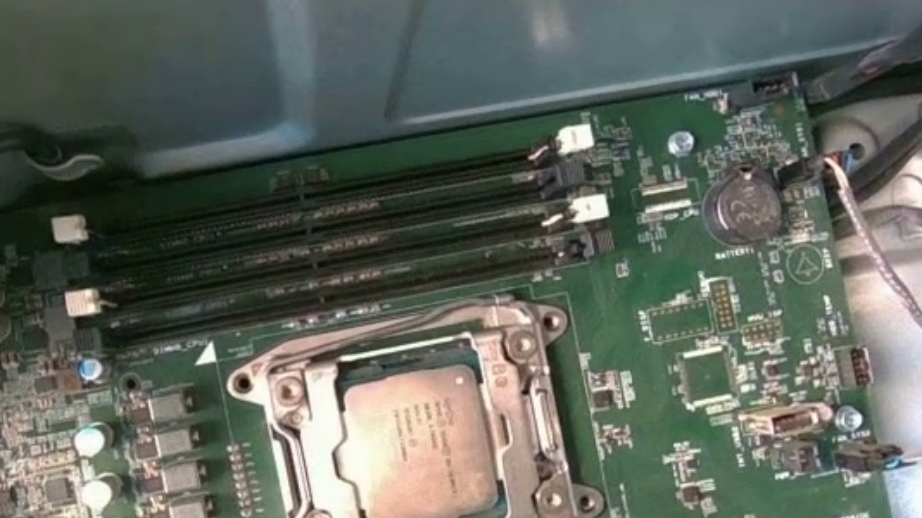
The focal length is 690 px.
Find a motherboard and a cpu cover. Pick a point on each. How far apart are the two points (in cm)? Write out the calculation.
Motherboard: pixel (717, 499), depth ≈ 20.9 cm
Cpu cover: pixel (536, 429), depth ≈ 20.0 cm
Difference in the image plane ≈ 6.3 cm
Depth difference = 20.9 − 20.0 = 0.9 cm
Distance = √(difference in the image plane² + depth difference²) = √(6.3² + 0.9²) = 6.4 cm
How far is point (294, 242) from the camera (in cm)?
20.1
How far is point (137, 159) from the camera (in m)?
0.194
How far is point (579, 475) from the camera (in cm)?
20.7
